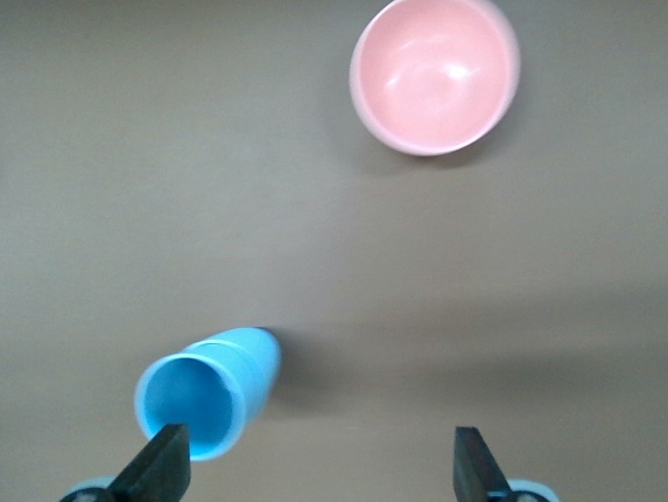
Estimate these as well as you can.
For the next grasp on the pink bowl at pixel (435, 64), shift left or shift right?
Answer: right
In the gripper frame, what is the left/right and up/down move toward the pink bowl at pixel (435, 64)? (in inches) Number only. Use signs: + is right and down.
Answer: (3.4, -8.8)
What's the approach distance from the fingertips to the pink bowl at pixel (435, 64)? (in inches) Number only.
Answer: 11.1
